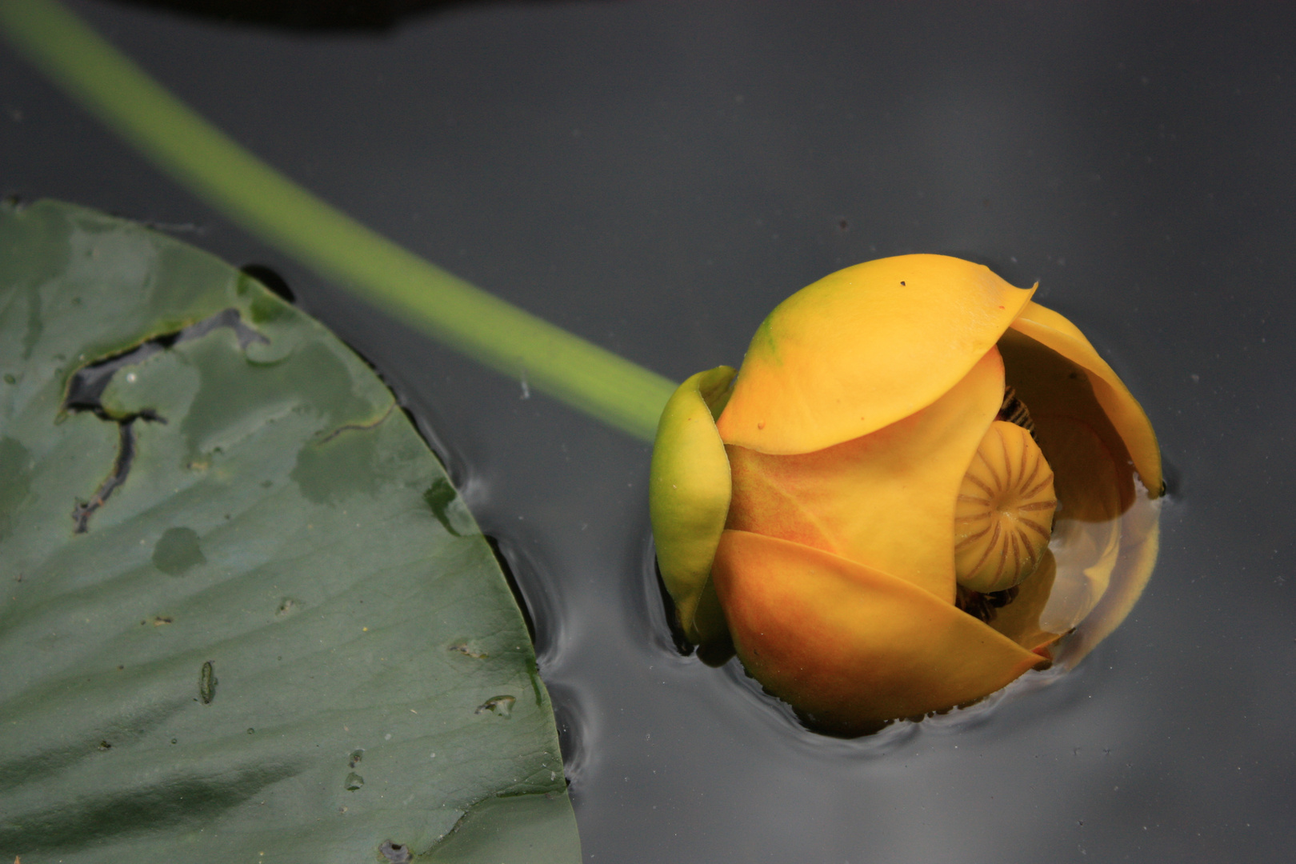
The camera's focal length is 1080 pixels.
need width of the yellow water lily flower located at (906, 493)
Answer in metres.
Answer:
0.05 m
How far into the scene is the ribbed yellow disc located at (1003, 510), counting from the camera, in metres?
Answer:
0.10 m
